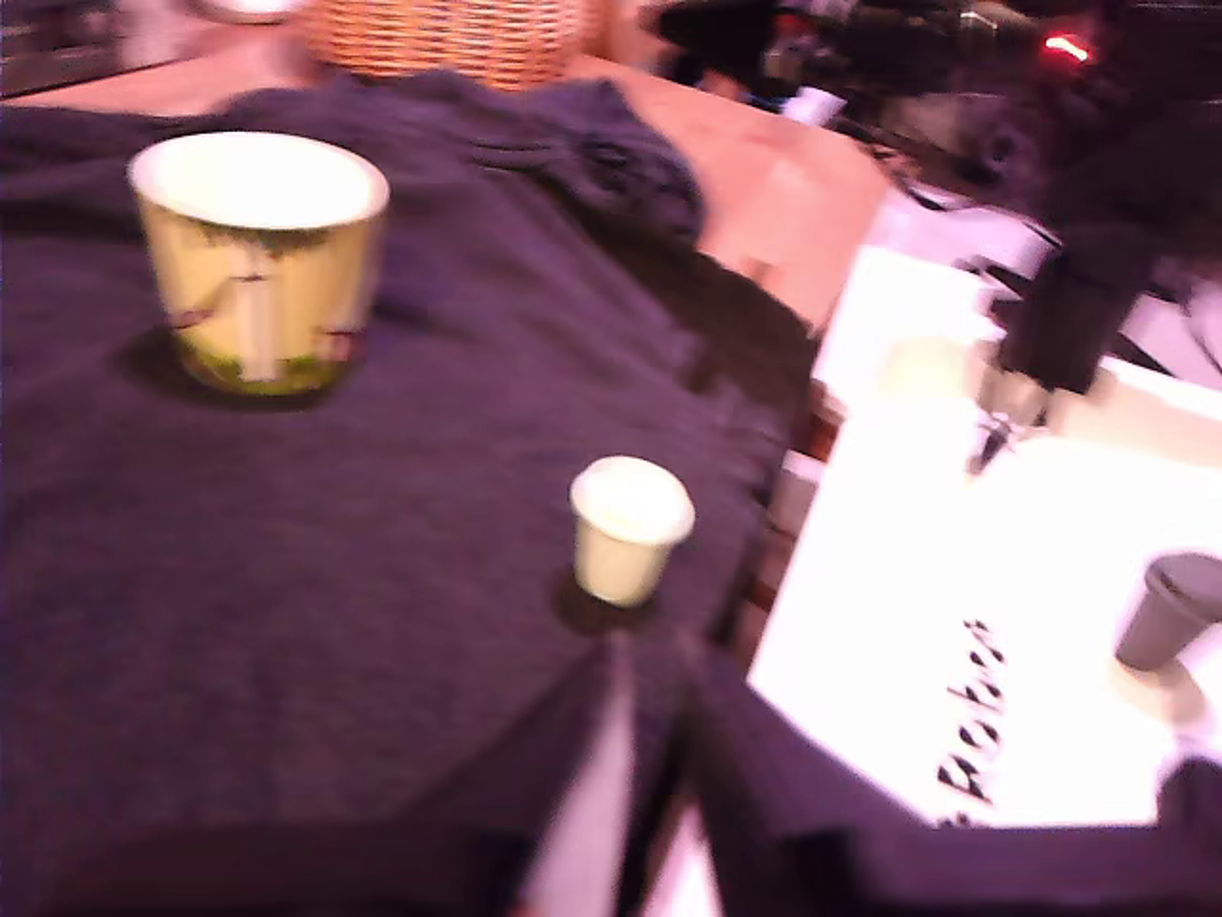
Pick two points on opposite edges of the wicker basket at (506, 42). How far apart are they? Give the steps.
Real size ≈ 20.8 cm
Opposite edges: (308, 44), (581, 44)
Size in pixels = 581 − 308 = 273 px
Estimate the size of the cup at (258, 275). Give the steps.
Real size ≈ 10.9 cm
Opposite edges: (258, 132), (258, 394)
Size in pixels = 394 − 132 = 262 px
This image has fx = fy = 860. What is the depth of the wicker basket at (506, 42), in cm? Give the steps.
Depth = focal length × real size ÷ size in pixels = 860 × 20.8 ÷ 273 = 65.5 cm
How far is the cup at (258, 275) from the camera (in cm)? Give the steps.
Depth = focal length × real size ÷ size in pixels = 860 × 10.9 ÷ 262 = 35.8 cm
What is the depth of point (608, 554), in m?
0.282
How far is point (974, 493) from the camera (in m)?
0.374
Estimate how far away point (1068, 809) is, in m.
0.262
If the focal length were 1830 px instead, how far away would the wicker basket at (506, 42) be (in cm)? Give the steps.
Depth = focal length × real size ÷ size in pixels = 1830 × 20.8 ÷ 273 = 139.4 cm
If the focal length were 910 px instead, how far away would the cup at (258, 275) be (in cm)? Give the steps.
Depth = focal length × real size ÷ size in pixels = 910 × 10.9 ÷ 262 = 37.9 cm
